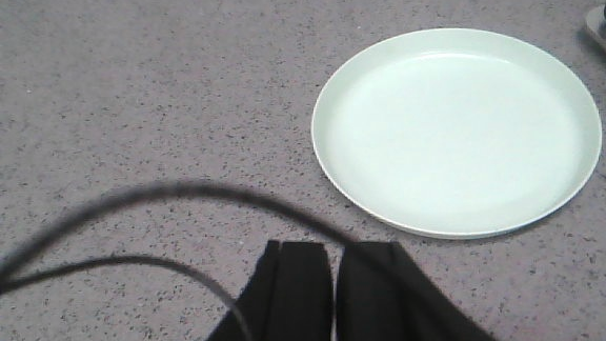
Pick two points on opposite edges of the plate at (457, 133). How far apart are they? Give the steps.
Actual size ≈ 17.9 cm
Edges: (311, 133), (601, 133)
Apparent size = 601 - 311 = 290 px
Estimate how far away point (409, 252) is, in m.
0.300
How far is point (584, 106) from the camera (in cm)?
33.4
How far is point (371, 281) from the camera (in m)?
0.101
